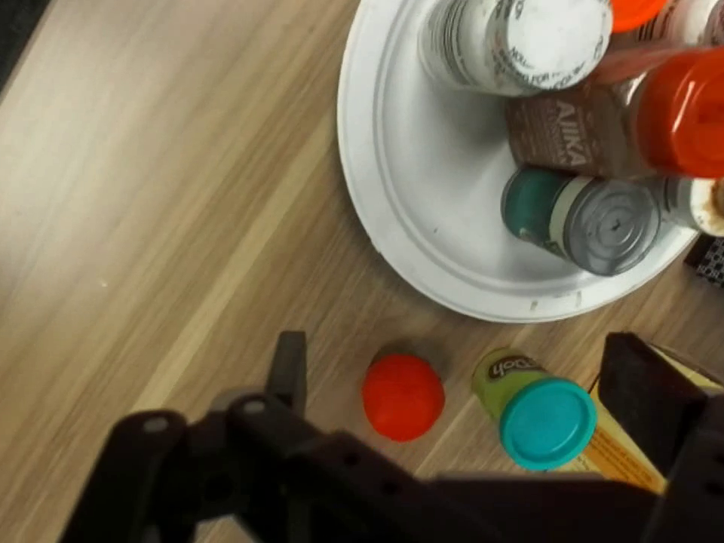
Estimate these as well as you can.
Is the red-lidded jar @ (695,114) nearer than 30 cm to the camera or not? Yep.
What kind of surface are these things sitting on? They are on a light brown surface with a wood-grain pattern.
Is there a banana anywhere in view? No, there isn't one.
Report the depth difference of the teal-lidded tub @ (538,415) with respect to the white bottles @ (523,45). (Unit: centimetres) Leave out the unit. 9.0
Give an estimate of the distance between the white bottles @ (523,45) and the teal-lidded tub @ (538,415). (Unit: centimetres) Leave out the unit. 17.7
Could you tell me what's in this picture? A black gripper hovers above a wood-grain surface holding a red ball-like object, a Play-Doh tub with a teal lid, and a white plate with several seasoning-style jars and bottles on it.
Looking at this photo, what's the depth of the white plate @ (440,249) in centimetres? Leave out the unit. 28.5
